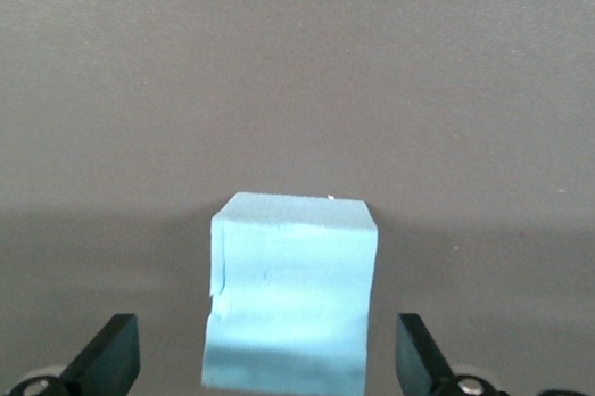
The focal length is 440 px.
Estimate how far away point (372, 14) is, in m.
0.193
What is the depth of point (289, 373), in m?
0.151
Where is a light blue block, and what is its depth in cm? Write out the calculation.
Location: (292, 257)
Edge pixels: (210, 289), (369, 300)
Size in the image = sqrt((369 - 210)^2 + (300 - 289)^2) = 159 px
True size ≈ 5.4 cm
Distance from the camera = focal length * true size / size in the image = 440 * 5.4 / 159 = 14.9 cm
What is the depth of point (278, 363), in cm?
15.0
